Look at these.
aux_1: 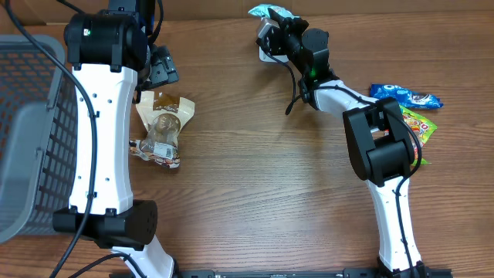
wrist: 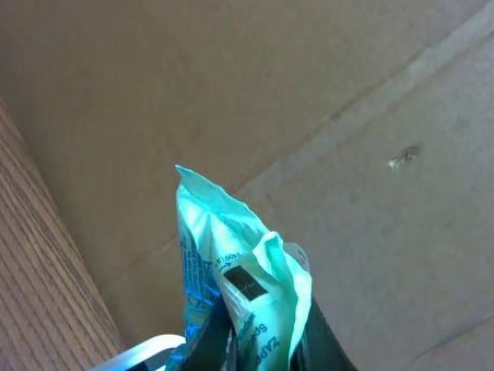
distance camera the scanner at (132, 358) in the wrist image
~163 millimeters
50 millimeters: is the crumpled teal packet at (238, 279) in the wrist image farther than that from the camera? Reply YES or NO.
YES
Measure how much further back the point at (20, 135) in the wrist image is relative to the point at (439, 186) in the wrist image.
~114 millimeters
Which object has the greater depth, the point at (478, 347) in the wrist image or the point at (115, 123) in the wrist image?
the point at (115, 123) in the wrist image
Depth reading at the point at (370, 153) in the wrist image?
~214 millimeters
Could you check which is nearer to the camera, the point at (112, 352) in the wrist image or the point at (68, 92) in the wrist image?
the point at (112, 352) in the wrist image
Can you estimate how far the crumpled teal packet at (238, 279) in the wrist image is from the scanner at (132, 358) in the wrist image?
~115 millimeters
